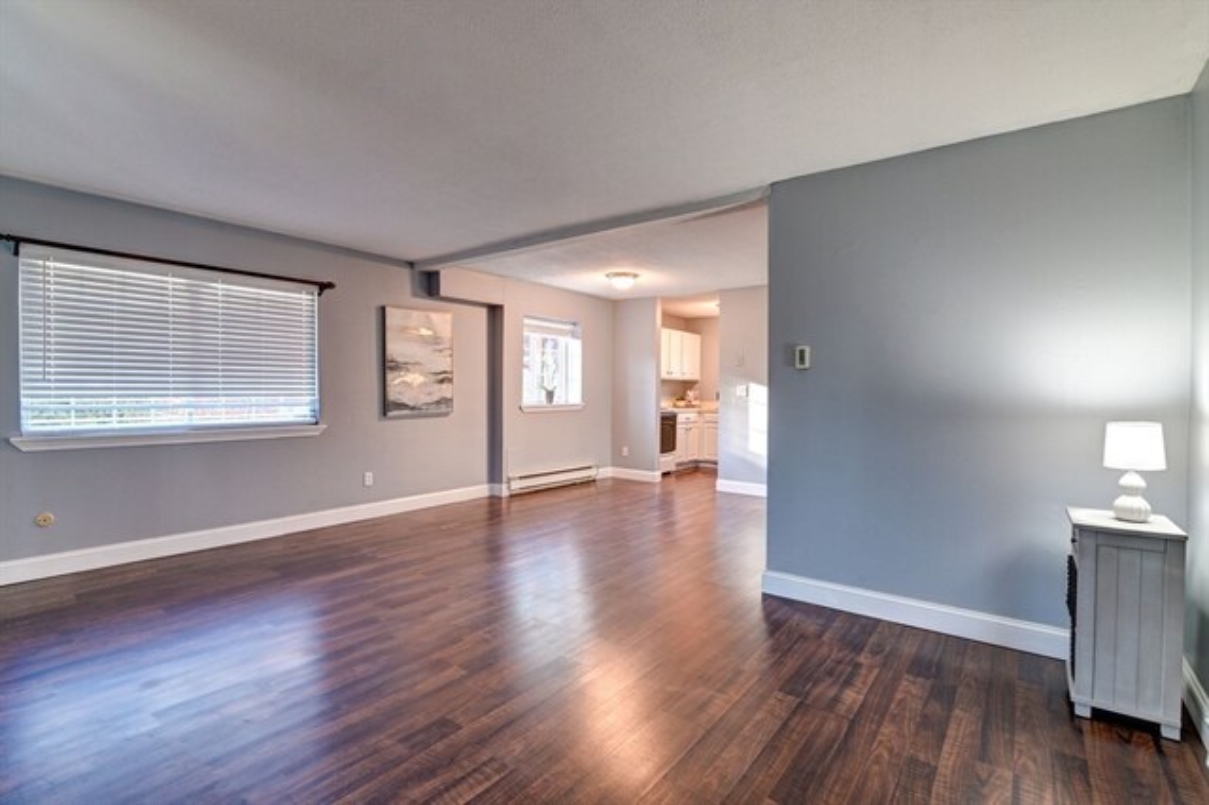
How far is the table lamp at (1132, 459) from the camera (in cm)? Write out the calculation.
Edge pixels: (1134, 421), (1134, 522)
Actual size ≈ 38.5 cm
Apparent size = 522 - 421 = 101 px
Focal length ≈ 570 px
Distance = focal length · actual size / apparent size = 570 · 38.5 / 101 = 217.3 cm
